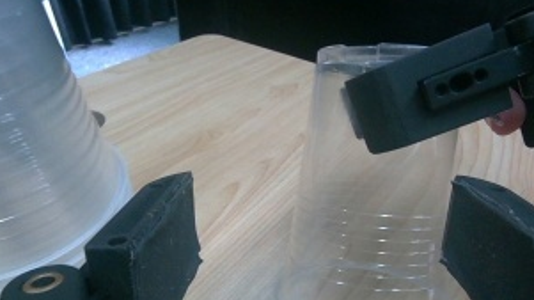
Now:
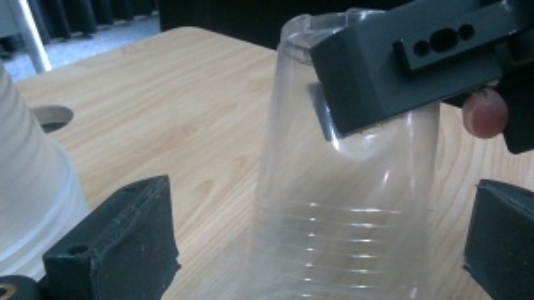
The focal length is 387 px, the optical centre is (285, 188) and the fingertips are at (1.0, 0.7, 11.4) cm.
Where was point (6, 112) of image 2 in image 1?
[73, 116]
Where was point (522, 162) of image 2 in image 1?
out of view
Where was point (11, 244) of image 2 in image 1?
[77, 236]
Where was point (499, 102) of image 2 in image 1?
[518, 103]
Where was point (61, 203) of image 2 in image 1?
[117, 201]
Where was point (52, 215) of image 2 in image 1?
[110, 212]
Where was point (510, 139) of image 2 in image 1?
[526, 134]
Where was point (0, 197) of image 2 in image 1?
[70, 196]
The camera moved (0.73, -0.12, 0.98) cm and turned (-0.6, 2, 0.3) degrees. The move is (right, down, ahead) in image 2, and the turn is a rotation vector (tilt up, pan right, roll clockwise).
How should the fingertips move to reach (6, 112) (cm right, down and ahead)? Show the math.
In image 1: (73, 116)
Lens distortion: small
Corrected for the turn = (73, 116) rotated by (0.6, -2, -0.3) degrees = (54, 111)
Parallax in x = 54 - 6 = 48 px
Pixels from centre = 54 - 285 = -231 px
Depth = (focal length * move right - pixels from centre * move ahead) / parallax = (387 * 0.73 - (-231) * 0.98) / 48 = (282.51 - (-226.38)) / 48 = 508.89 / 48 = 10.6 cm
Right of the camera ≈ -7.8 cm
Down from the camera ≈ -2.1 cm
Offset = (right, down, depth) - fingertips = (-7.8, -2.1, 10.6) - (1.0, 0.7, 11.4) = (-8.8, -2.8, -0.8) cm
Between the fingers? no
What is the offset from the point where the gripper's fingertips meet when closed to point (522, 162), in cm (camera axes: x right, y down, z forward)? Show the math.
In image 1: out of view, so can't triangulate
Depth by eye ≈ 30.1 cm
Right of the camera ≈ 18.6 cm
Down from the camera ≈ -2.1 cm
Offset = (right, down, depth) - fingertips = (18.6, -2.1, 30.1) - (1.0, 0.7, 11.4) = (17.6, -2.8, 18.7) cm
Between the fingers? no
